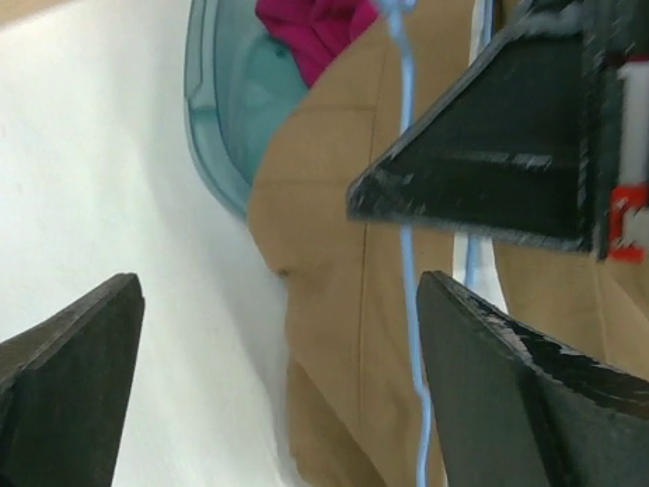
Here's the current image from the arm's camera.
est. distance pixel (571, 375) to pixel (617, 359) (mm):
234
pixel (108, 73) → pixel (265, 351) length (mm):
224
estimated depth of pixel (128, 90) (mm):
414
